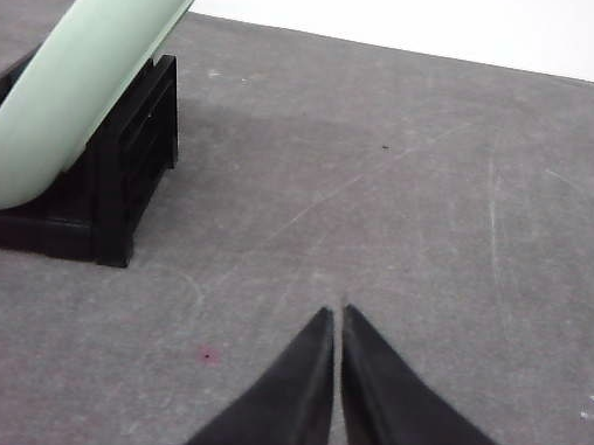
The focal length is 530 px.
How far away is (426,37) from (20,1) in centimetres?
48.6

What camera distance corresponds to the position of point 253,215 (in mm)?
349

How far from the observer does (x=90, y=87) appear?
21.6 centimetres

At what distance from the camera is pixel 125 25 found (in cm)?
21.1

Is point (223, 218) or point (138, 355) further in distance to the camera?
point (223, 218)

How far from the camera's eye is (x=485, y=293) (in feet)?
1.030

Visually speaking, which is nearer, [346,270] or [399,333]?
[399,333]

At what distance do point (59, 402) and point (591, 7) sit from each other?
0.696 metres

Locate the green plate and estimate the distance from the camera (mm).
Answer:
[94,60], 209 mm

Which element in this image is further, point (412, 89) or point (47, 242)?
point (412, 89)

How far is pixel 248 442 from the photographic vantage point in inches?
2.86

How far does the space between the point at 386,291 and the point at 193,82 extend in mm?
306

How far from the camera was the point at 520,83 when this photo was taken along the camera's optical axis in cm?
64.3

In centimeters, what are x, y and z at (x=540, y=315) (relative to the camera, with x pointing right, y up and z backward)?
(14.2, -5.5, -30.4)

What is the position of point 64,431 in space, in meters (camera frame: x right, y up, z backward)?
(-0.090, -0.082, -0.219)

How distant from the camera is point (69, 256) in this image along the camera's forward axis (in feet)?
0.969

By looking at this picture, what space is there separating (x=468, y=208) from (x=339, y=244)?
0.384 feet

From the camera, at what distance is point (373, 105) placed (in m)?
0.522
